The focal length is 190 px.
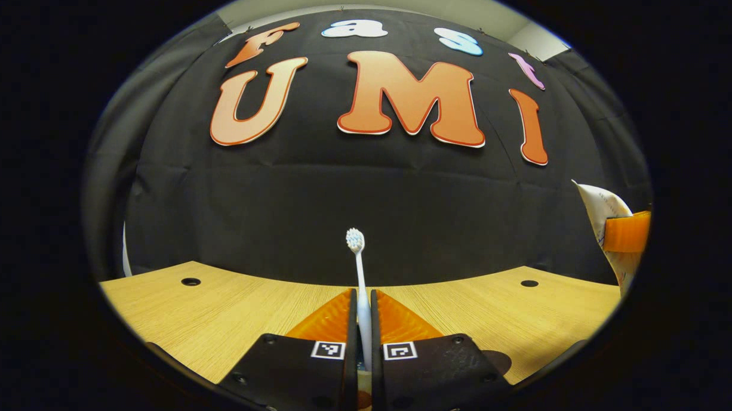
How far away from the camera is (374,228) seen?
0.446 m

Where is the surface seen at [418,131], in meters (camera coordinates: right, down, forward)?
(0.129, -0.204, 0.420)

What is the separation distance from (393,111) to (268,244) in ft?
1.598

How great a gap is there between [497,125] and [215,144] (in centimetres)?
82.4

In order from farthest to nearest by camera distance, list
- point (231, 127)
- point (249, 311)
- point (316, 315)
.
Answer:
1. point (231, 127)
2. point (249, 311)
3. point (316, 315)

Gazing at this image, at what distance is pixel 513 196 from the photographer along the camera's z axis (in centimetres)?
44.7

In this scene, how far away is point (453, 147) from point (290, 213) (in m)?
0.448

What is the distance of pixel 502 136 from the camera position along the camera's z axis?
0.424 metres

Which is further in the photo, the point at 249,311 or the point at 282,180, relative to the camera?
the point at 282,180

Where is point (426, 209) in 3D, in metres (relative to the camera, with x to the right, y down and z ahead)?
(0.148, 0.010, 0.449)

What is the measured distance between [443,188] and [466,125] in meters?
0.212

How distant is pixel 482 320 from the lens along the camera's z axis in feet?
0.791

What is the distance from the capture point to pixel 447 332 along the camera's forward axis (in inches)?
8.85

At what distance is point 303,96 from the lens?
1.306ft

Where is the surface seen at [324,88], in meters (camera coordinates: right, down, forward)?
(-0.106, -0.344, 0.399)

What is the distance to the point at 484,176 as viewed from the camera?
45.9 centimetres

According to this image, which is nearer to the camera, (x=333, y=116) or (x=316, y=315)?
(x=316, y=315)

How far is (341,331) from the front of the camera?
0.076 meters

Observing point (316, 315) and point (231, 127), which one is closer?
point (316, 315)

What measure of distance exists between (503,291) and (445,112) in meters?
0.546

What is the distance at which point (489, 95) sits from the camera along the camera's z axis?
0.419 m

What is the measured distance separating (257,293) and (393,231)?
36.5cm

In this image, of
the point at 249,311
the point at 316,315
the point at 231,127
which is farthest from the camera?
the point at 231,127
